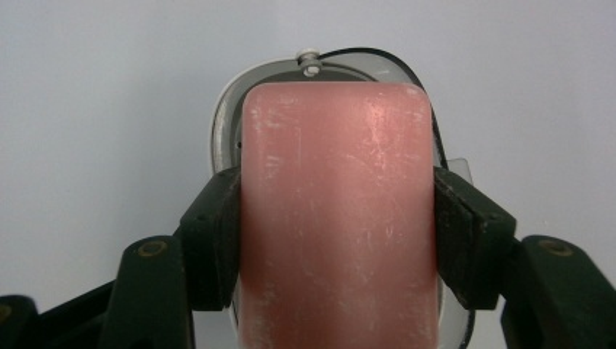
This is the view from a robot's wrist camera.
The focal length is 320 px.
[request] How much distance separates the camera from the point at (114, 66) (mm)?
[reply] 172 mm.
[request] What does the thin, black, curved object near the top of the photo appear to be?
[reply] It appears to be a thin cord or cable.
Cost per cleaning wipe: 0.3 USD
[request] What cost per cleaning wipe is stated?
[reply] 0.3 USD
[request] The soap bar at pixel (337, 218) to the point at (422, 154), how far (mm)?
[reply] 29 mm.
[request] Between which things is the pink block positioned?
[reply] Between two dark gripper fingers
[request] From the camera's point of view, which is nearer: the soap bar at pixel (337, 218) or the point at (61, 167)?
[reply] The soap bar at pixel (337, 218).
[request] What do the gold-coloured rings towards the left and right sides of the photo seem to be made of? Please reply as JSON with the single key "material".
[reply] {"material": "metal"}
